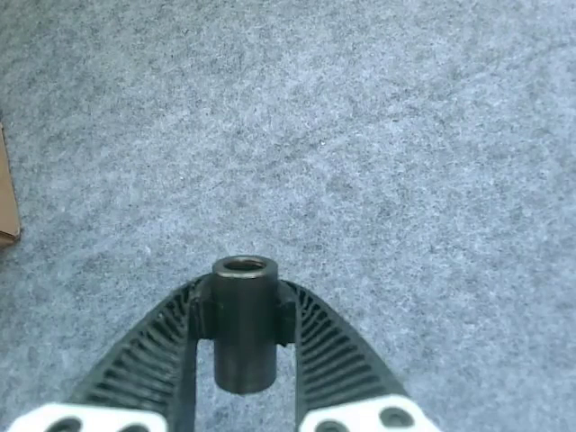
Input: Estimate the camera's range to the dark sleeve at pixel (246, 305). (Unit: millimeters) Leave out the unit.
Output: 113
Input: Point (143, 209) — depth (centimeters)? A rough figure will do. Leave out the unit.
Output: 19
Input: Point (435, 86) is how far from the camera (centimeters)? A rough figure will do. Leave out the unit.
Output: 18
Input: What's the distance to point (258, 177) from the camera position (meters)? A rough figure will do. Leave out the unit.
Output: 0.18
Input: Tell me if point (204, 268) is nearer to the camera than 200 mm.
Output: yes
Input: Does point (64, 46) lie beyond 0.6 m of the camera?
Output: no
